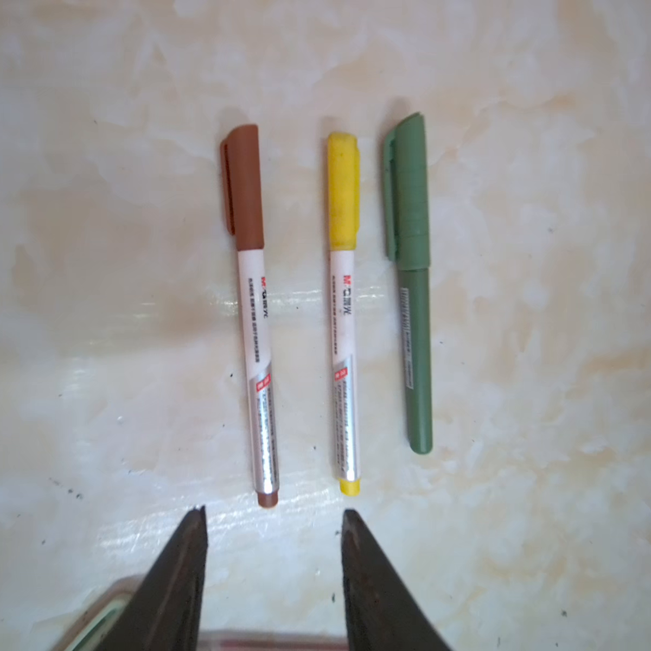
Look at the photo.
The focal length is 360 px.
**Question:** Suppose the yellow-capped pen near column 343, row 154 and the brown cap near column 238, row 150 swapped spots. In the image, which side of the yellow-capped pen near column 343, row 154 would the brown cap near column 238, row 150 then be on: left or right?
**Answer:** right

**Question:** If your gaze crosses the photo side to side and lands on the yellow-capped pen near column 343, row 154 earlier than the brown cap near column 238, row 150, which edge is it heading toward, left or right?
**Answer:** left

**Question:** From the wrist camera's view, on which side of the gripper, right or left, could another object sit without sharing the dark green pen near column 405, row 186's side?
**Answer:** left

